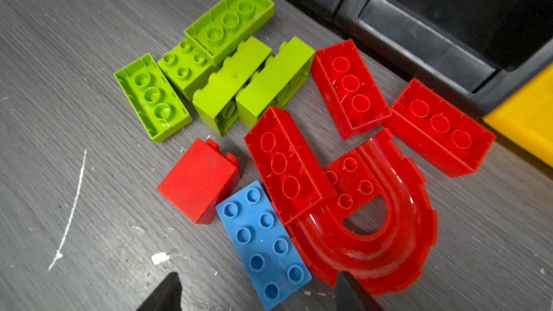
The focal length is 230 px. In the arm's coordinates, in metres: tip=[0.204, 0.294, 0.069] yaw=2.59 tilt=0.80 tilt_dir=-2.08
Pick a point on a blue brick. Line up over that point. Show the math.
Blue brick: pixel (268, 255)
Spot straight below the gripper: (261, 270)
Gap right in the image ≈ 0.005 m
Gap up in the image ≈ 0.008 m
Image right, in the arm's axes = (cos(yaw), sin(yaw)) = (cos(2.59), sin(2.59)) = (-0.852, 0.524)
Image up, in the arm's axes = (-sin(yaw), cos(yaw)) = (-0.524, -0.852)
Move = gap right * image right + gap up * image up = 0.005 * (-0.852, 0.524) + 0.008 * (-0.524, -0.852) = (-0.008, -0.004) m
New position = tip + move = (0.204, 0.294) + (-0.008, -0.004) = (0.196, 0.290) m
Distance to move = sqrt((-0.008)^2 + (-0.004)^2) = 0.009 m
Lined up to begin with (within 0.02 m)? 0.009 < 0.02, so yes
